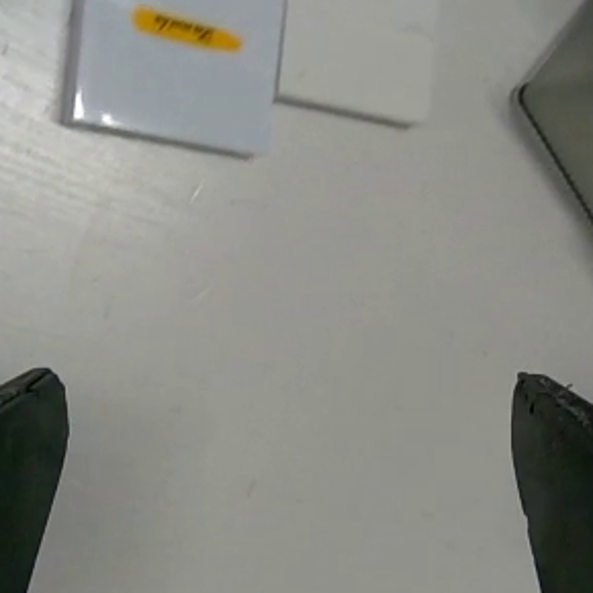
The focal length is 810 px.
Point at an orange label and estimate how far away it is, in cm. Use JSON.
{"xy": [150, 21], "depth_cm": 27.7}
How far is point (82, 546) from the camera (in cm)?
29.3
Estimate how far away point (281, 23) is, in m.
0.306
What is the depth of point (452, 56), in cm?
36.6
